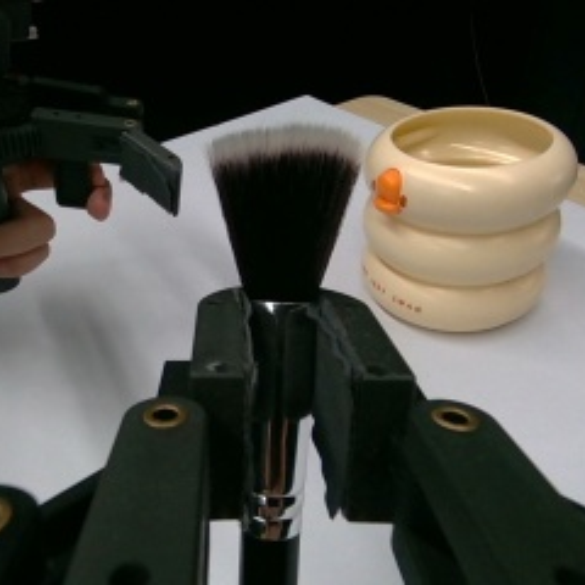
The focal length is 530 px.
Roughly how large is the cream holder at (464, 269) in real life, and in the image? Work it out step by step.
True span ≈ 12.6 cm
Edges: (470, 108), (470, 330)
Span in pixels = 330 - 108 = 222 px
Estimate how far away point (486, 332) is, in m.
0.296
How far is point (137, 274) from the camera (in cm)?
38.8
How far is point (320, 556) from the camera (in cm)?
21.3
